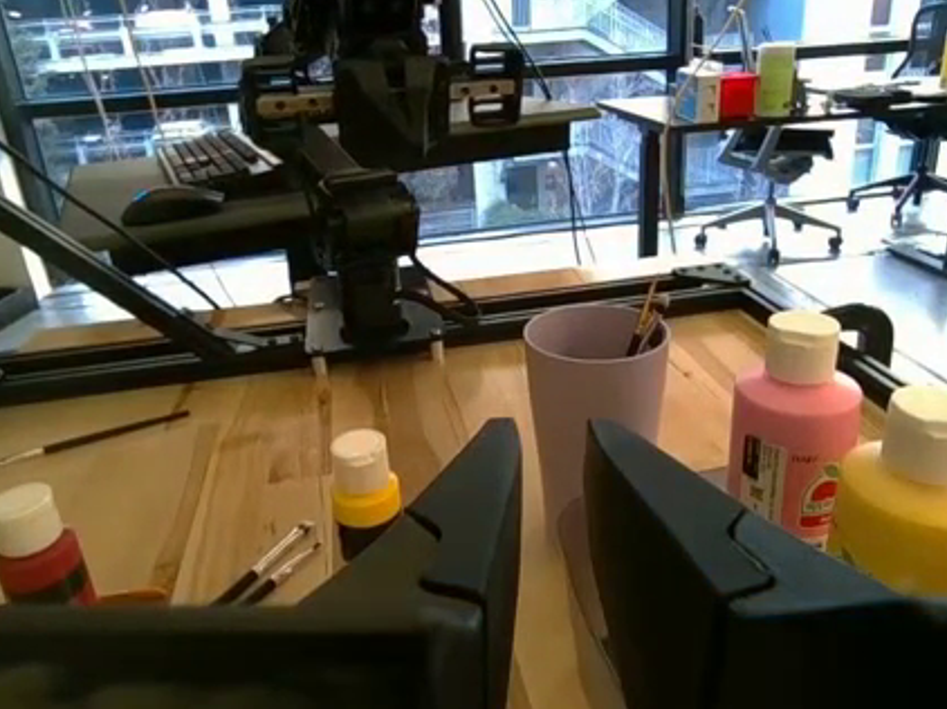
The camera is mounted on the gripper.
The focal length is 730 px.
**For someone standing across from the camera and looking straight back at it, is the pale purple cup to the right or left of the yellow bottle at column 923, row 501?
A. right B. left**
A. right

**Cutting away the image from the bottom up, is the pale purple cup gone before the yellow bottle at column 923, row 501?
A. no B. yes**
A. no

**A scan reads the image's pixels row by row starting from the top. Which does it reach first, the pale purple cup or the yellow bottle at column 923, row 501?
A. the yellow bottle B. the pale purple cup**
B. the pale purple cup

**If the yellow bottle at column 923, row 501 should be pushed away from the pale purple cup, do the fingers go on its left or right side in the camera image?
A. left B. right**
A. left

